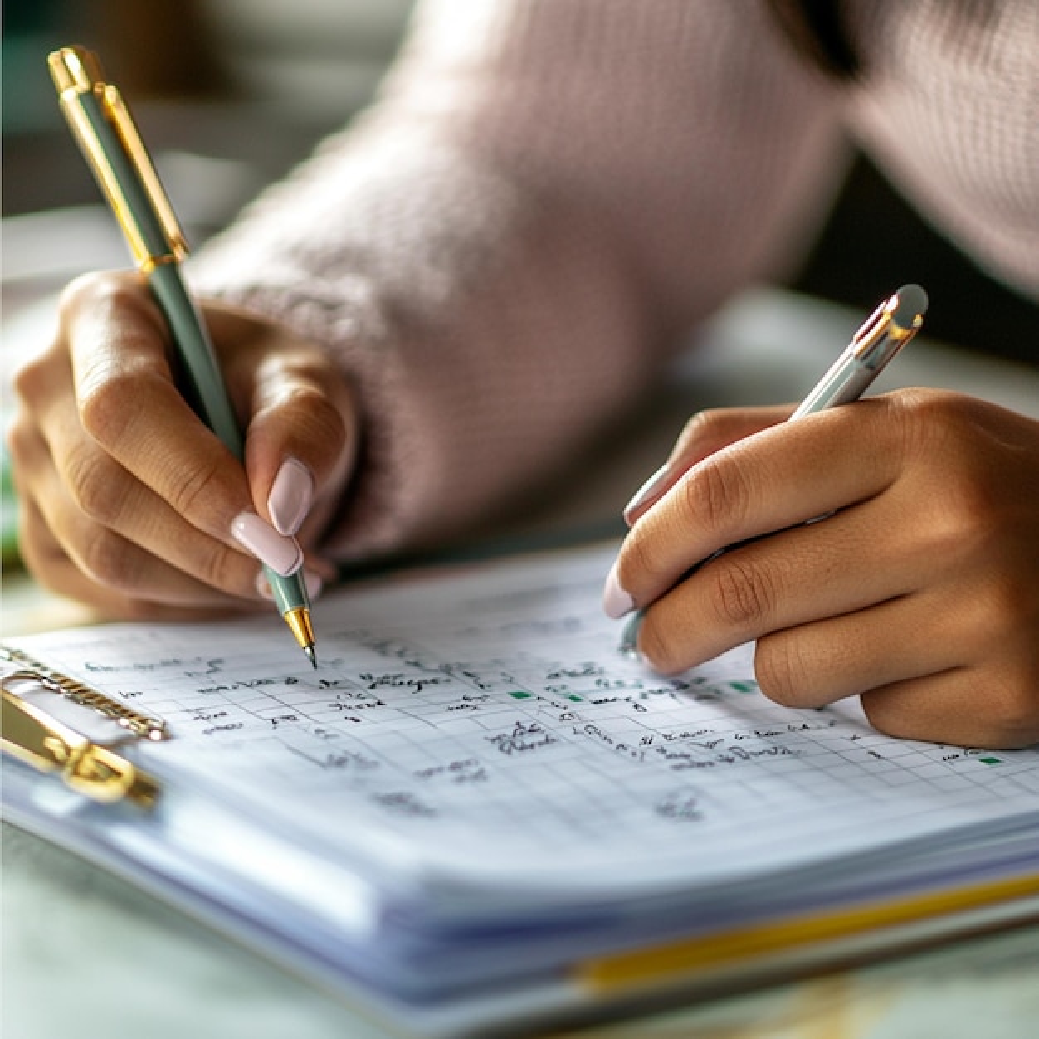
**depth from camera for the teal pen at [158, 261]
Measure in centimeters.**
Roughly 45.5 cm from the viewpoint.

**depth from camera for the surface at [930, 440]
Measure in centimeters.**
Roughly 41.0 cm from the viewpoint.

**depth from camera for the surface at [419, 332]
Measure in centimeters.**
Roughly 54.3 cm from the viewpoint.

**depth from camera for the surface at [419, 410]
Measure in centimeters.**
Roughly 52.8 cm from the viewpoint.

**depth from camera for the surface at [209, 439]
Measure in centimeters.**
Roughly 43.7 cm from the viewpoint.

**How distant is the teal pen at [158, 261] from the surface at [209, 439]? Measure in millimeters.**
The distance is about 43 mm.

